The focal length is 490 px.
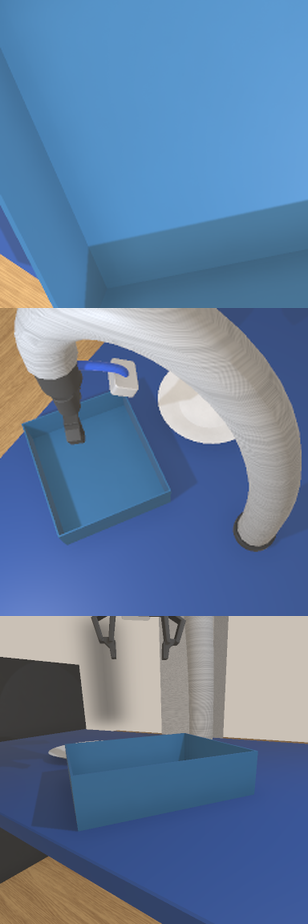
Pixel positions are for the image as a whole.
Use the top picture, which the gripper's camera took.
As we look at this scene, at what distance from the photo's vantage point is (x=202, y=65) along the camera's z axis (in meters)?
0.315

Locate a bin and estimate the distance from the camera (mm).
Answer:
(239, 108), 321 mm

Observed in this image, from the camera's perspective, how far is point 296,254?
349mm

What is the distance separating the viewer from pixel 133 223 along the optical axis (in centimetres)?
36.5

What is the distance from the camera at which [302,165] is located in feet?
1.074

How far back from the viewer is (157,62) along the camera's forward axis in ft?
1.047

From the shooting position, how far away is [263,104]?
317mm

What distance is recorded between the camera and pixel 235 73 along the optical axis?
31.3 cm
